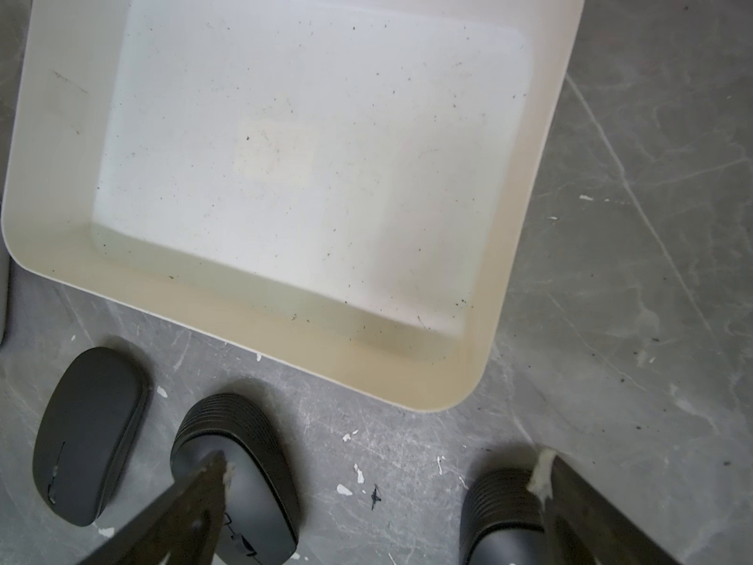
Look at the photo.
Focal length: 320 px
Measured sideways from the fingers, the position of the black mouse near <89, 423> is 18.3 cm left.
Looking down the gripper's axis, the fingertips are behind the black mouse near <89, 423> by 8.0 cm.
